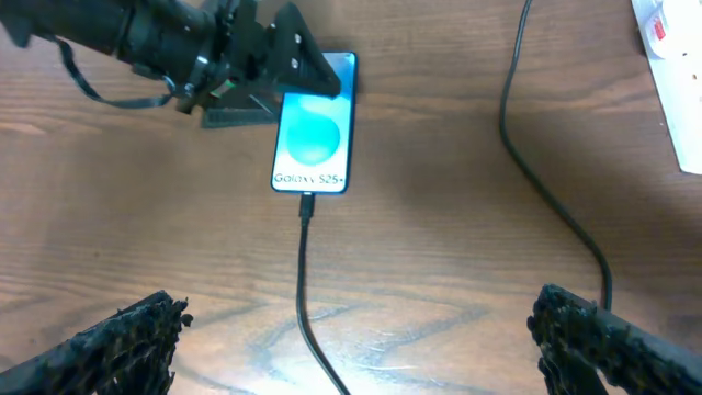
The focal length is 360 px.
<question>How far to the left or right of where the gripper is pointing is the phone, in millimetres? Return JSON. Count right as positive.</question>
<answer>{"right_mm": -34}</answer>
<question>how far in front of the tool tip is the phone, along the approach
Report lengths in millimetres. Return JSON.</question>
<answer>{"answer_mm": 278}</answer>
